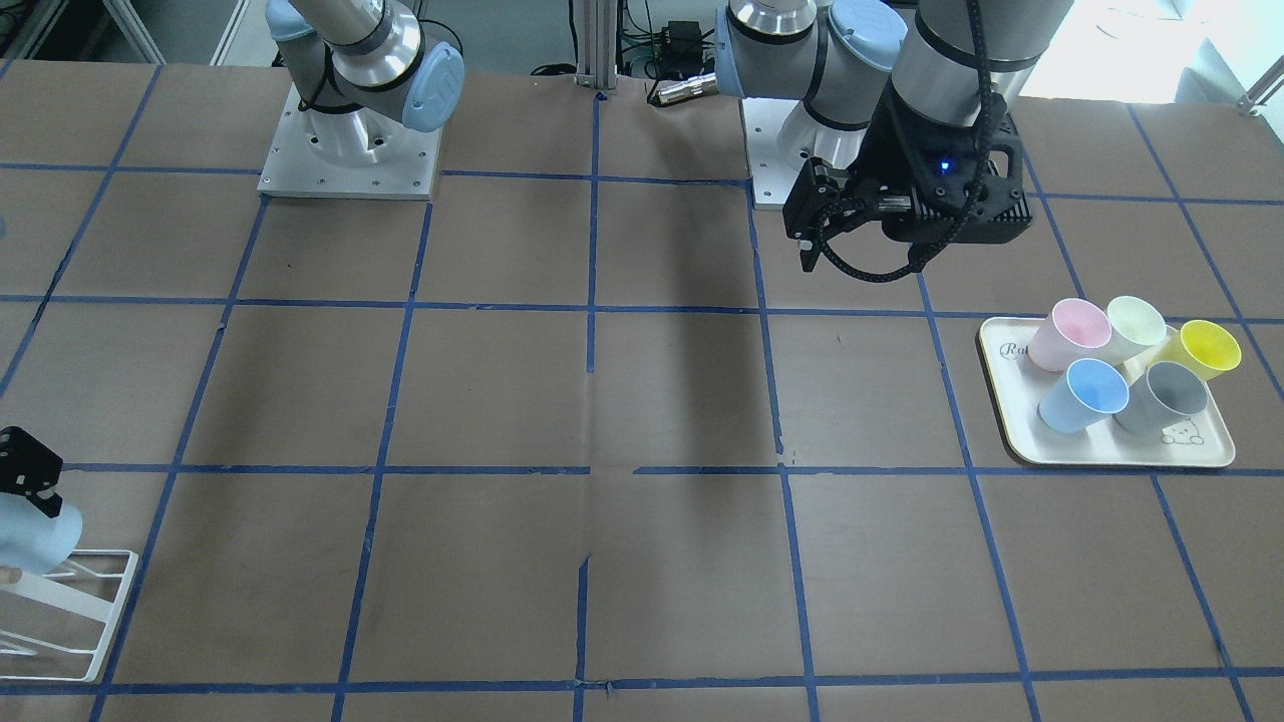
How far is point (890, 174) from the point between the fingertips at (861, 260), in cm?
12.5
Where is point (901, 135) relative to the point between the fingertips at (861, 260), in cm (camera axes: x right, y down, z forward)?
-2.0, -5.5, -14.5
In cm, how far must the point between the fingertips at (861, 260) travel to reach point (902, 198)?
17.2
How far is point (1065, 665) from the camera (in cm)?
76.7
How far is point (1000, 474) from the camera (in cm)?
87.4
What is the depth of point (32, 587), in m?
0.636
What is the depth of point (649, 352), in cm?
94.1
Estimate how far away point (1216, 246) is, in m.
1.090
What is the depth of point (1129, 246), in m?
1.076
